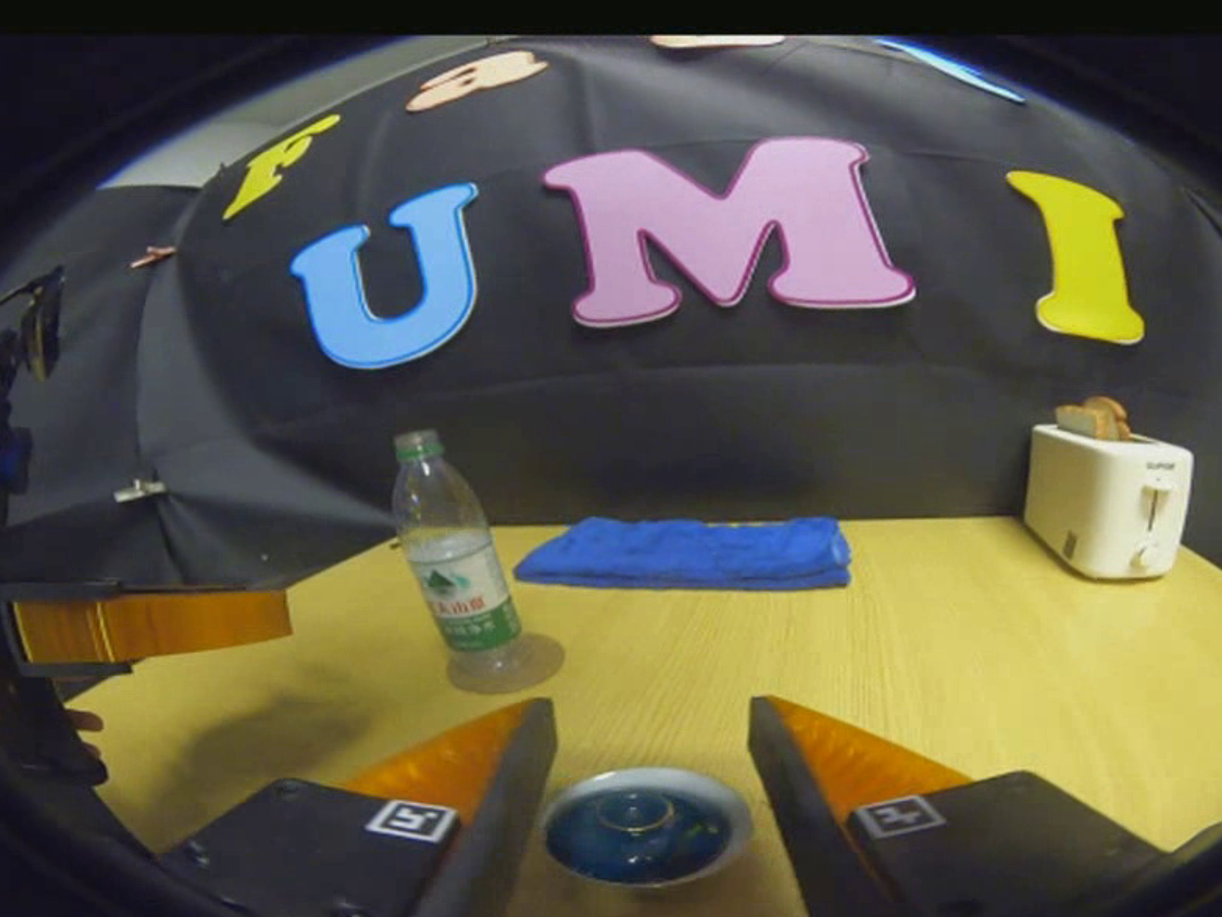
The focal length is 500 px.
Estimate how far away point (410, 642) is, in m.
0.436
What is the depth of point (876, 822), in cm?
6.9
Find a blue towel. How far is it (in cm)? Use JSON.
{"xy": [678, 551], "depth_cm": 55.9}
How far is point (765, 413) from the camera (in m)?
0.573
